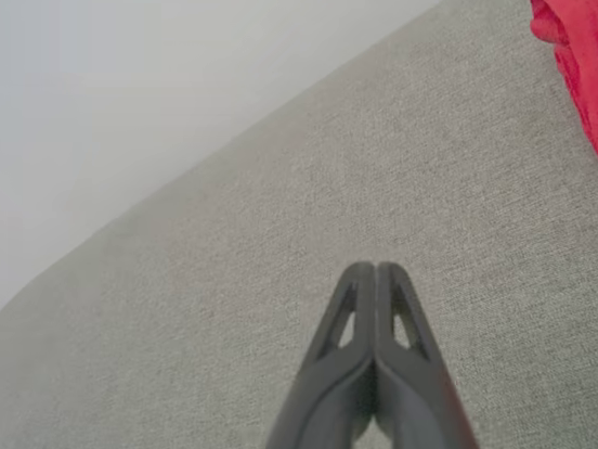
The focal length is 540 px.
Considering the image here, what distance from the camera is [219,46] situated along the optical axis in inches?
25.44

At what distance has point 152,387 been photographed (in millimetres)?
345

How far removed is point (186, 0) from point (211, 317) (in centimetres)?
41.9

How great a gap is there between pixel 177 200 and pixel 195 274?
132mm

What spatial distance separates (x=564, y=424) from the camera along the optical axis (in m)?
0.175

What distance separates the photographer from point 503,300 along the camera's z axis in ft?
0.693

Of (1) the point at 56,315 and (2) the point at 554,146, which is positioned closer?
(2) the point at 554,146

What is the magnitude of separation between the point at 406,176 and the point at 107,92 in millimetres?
494

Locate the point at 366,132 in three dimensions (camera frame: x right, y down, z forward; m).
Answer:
(0.044, -0.060, 0.343)

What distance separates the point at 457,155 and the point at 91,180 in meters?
0.575

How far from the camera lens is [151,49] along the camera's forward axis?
646 mm

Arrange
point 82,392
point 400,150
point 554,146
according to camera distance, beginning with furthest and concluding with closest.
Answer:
point 82,392 > point 400,150 > point 554,146

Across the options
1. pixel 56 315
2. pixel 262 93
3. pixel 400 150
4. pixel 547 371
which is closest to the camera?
pixel 547 371

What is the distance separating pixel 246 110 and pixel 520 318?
1.789 ft

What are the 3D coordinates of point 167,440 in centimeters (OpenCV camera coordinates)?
(-7.0, 11.7, 31.0)

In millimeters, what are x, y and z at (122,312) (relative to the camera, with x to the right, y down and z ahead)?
(-132, 66, 430)

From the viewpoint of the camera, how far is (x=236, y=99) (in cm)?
68.7

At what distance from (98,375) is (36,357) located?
5.77 inches

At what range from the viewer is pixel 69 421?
0.395 metres

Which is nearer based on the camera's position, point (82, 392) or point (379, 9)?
point (82, 392)

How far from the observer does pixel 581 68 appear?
0.629 feet

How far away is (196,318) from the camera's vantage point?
35.2cm

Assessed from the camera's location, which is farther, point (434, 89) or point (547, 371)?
point (434, 89)
